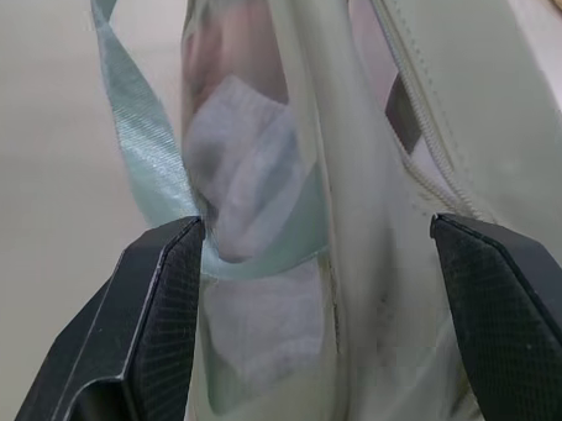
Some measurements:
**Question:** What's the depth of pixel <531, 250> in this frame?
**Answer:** 7.6 cm.

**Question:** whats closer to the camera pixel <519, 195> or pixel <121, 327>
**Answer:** Pixel <121, 327>.

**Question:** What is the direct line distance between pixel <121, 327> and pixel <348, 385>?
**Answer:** 4.9 cm.

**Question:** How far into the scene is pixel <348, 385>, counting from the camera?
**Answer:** 9.3 cm.

